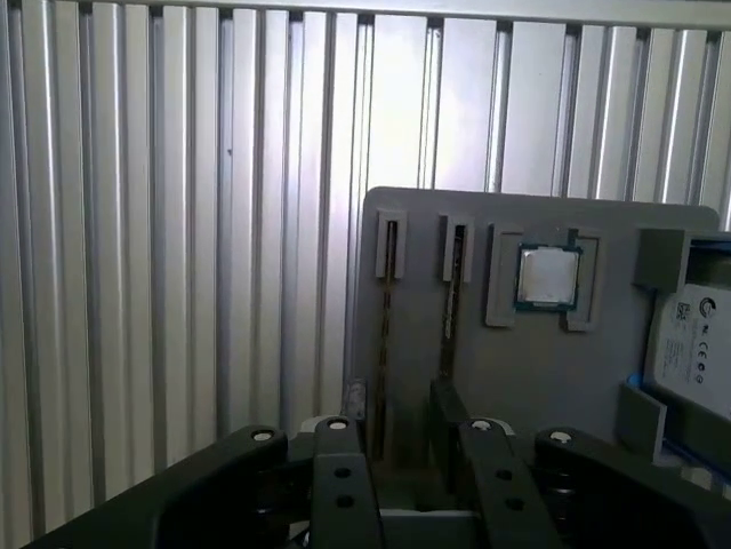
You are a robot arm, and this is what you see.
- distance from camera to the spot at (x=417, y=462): 27 cm.
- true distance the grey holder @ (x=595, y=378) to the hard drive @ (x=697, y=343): 6 cm.
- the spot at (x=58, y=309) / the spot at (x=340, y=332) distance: 17 cm.
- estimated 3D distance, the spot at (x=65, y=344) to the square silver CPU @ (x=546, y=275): 29 cm.
